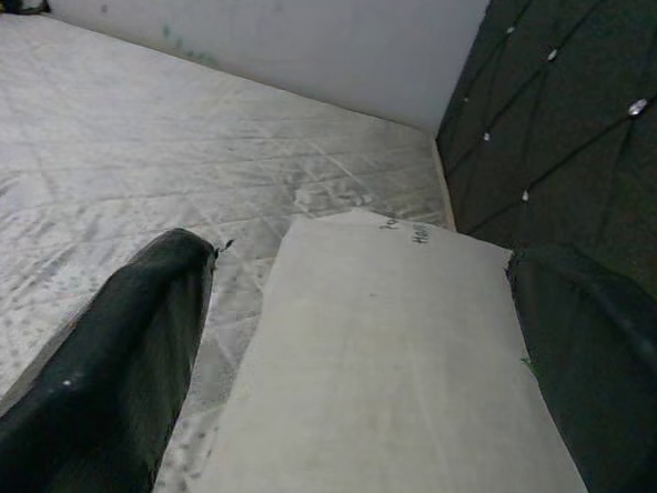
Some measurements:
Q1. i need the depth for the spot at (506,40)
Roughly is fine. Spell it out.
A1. Eighty-six centimetres.

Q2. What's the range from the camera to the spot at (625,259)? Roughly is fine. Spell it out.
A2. Forty-one centimetres.

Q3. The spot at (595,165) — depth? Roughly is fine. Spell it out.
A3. Forty-nine centimetres.

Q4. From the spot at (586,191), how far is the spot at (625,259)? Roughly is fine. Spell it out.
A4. Eleven centimetres.

